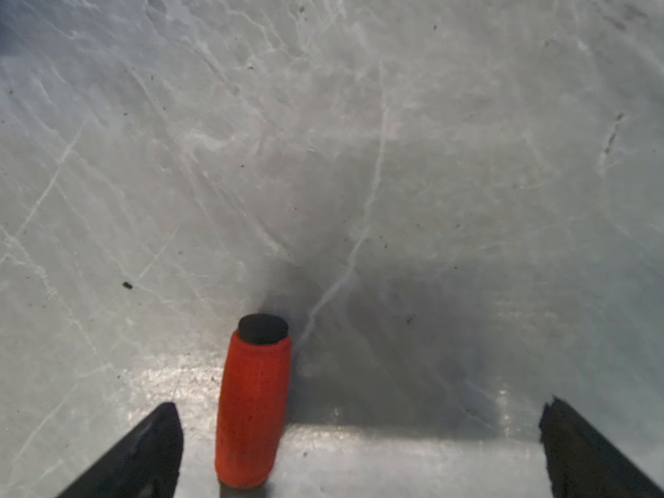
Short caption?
Red object with a black end
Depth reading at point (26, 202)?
12.9 cm
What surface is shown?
It is a grey, marble-like surface with pale veins.
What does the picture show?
A red, rounded object with a black end is on a grey veined surface, between two dark gripper fingers at the bottom edge.
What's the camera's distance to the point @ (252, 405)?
11.4 cm
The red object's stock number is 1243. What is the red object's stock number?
The red object's stock number is 1243.
